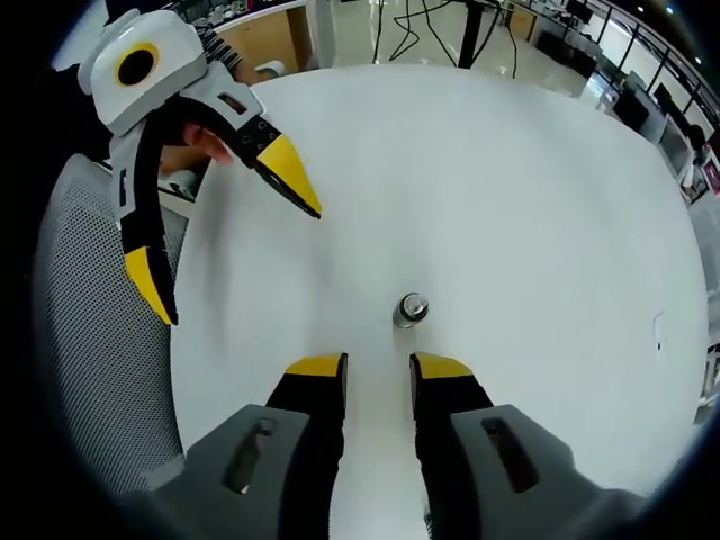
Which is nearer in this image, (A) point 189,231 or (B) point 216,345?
(B) point 216,345

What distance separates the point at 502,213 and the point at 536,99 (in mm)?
302

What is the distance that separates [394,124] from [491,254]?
0.18 meters

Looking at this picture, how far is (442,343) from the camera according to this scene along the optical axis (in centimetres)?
16.1

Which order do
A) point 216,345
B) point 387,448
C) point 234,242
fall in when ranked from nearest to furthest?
point 387,448, point 216,345, point 234,242

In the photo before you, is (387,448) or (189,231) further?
(189,231)

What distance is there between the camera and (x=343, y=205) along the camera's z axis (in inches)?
8.16

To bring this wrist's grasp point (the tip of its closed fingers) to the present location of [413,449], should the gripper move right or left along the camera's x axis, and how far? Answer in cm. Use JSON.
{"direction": "right", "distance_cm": 2.8}

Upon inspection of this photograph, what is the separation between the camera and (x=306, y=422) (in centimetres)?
6.1

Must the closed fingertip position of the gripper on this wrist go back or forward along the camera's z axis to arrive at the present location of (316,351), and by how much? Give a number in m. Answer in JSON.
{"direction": "forward", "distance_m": 0.035}

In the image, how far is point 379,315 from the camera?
170 millimetres

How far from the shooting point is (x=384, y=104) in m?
0.26

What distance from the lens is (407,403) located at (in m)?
0.14

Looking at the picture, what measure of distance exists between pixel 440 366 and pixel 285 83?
0.43 metres

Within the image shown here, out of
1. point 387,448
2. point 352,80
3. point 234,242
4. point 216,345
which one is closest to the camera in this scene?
point 387,448

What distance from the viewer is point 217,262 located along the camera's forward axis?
0.19 metres

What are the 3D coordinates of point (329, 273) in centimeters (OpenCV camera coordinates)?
(-3.1, 1.1, 18.4)

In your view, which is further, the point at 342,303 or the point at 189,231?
the point at 189,231

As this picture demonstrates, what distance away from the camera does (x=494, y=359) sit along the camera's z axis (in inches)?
6.04

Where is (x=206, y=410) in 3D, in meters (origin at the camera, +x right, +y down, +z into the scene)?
(-0.138, 0.127, 0.136)

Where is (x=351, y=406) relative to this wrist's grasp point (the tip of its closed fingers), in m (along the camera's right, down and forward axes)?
(-0.016, 0.041, 0.019)

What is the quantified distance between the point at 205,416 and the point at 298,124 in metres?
0.33

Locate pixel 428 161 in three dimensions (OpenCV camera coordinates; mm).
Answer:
(60, -101, 225)

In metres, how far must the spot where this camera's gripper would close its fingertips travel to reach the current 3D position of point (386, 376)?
0.04

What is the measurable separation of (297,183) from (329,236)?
0.254ft

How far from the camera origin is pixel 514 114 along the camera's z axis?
0.842 ft

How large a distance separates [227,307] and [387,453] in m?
0.17
